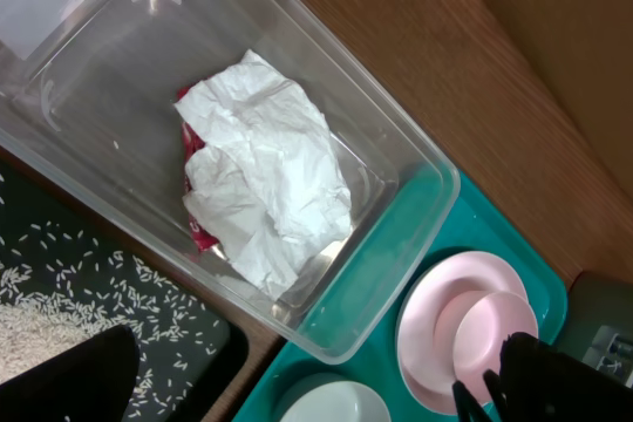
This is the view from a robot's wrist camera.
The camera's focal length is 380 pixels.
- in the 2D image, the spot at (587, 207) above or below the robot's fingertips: above
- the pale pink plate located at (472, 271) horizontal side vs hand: right
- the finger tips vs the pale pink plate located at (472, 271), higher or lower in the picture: lower
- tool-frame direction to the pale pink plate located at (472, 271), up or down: down
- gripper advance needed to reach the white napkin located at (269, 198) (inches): 8.2
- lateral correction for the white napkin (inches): 1.7 left
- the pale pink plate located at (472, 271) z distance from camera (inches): 17.2
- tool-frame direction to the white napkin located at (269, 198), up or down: down
